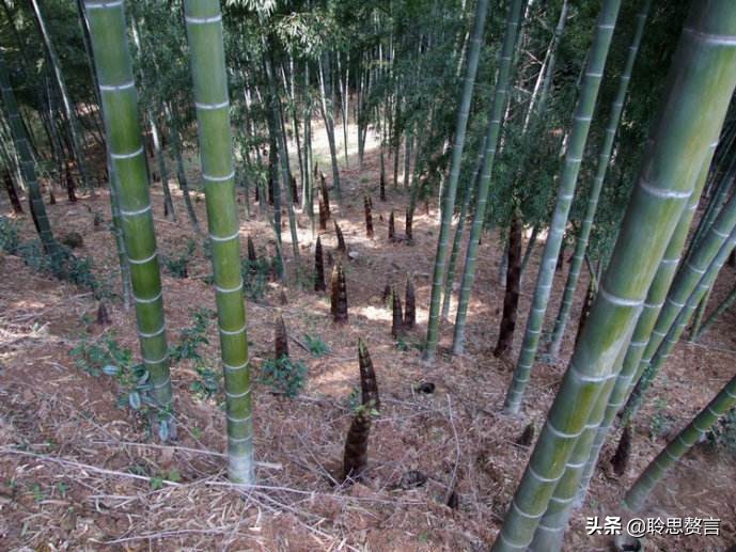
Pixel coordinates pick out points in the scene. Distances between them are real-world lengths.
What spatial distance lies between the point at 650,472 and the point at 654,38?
3.15 m

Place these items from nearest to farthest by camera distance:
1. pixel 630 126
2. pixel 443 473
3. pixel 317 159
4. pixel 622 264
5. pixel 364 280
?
pixel 622 264, pixel 443 473, pixel 630 126, pixel 364 280, pixel 317 159

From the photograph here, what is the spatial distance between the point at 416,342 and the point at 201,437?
3.29 m

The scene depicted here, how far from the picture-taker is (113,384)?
2.62 metres

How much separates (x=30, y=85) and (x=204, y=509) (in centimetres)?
1108

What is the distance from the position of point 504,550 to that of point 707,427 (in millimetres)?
1552

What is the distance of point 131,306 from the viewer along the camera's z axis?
4.26 meters

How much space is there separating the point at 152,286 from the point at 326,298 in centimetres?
488

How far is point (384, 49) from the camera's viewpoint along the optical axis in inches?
444

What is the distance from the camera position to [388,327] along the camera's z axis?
603 cm

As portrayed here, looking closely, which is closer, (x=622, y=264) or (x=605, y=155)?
(x=622, y=264)

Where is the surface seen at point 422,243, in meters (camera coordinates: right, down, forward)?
(1.12, -0.66, 9.45)

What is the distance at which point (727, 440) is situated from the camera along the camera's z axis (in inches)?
157

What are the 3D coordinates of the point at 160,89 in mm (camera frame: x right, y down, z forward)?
(-2754, -2484, 6097)

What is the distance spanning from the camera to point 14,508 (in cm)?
185

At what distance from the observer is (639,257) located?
1.15 metres

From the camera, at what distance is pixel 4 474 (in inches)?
77.6

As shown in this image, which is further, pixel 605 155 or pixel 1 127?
pixel 1 127

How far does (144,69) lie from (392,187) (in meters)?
6.98

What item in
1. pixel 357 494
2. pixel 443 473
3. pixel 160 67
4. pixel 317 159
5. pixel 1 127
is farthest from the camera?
pixel 317 159

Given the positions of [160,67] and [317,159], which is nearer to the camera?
[160,67]

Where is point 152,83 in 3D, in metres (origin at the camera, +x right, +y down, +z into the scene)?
(-3.08, -2.74, 6.55)

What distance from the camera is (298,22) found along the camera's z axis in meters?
4.76
